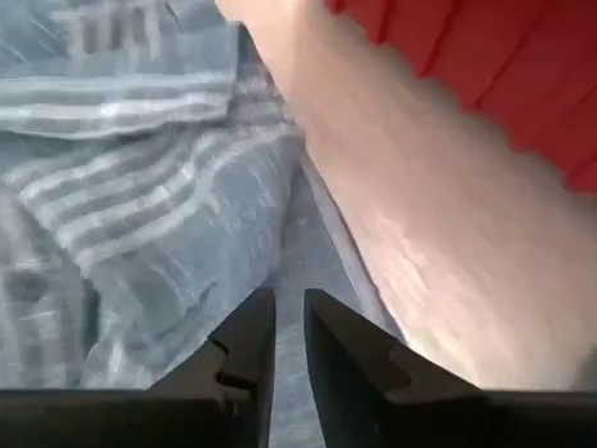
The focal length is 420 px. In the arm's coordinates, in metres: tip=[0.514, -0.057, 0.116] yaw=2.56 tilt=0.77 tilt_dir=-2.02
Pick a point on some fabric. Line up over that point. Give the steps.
Fabric: pixel (52, 249)
Where the gripper would land: (294, 348)
Error right in the image ≈ -0.112 m
Error up in the image ≈ 0.043 m
Image right, in the arm's axes = (cos(yaw), sin(yaw)) = (cos(2.56), sin(2.56)) = (-0.836, 0.549)
Image up, in the arm's axes = (-sin(yaw), cos(yaw)) = (-0.549, -0.836)
Move = error right × image right + error up × image up = -0.112 × (-0.836, 0.549) + 0.043 × (-0.549, -0.836) = (0.070, -0.097) m
Target = tip + move = (0.514, -0.057) + (0.070, -0.097) = (0.584, -0.154) m
Distance to move = √(0.070² + (-0.097)²) = 0.120 m
Lined up before moving (within 0.02 m)? 0.120 ≥ 0.02, so no
